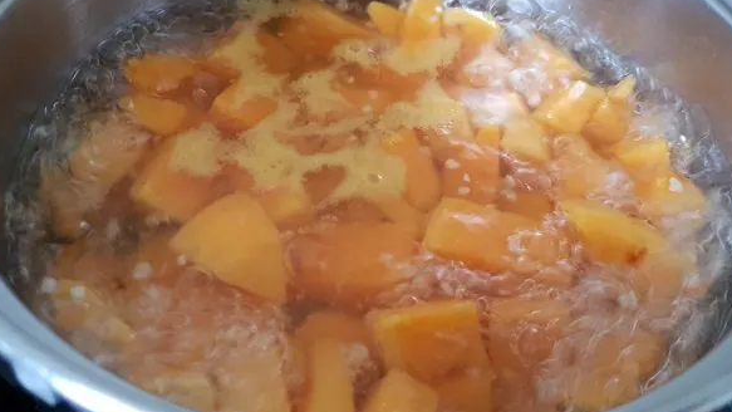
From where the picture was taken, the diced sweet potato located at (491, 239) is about 0.39 metres away.
